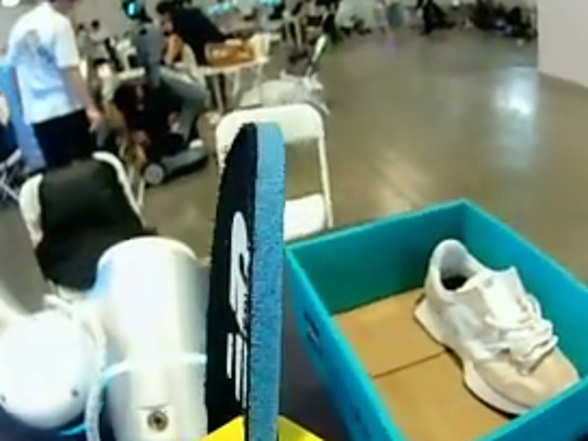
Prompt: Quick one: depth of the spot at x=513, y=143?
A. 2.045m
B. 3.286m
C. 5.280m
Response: B

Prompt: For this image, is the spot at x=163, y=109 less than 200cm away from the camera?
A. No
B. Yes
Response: A

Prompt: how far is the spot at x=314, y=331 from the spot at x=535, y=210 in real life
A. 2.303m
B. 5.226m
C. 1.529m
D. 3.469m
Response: A

